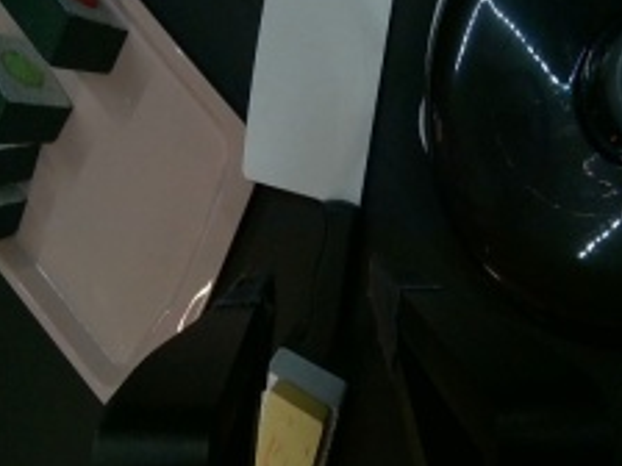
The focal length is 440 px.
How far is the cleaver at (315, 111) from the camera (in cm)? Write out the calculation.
Real span ≈ 5.5 cm
Endpoints: (250, 101), (371, 120)
Apparent span = √((371 - 250)² + (120 - 101)²) = 122 px
Depth = focal length × real span / apparent span = 440 × 5.5 / 122 = 19.8 cm
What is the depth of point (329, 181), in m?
0.190
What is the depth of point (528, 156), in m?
0.133
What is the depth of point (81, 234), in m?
0.246
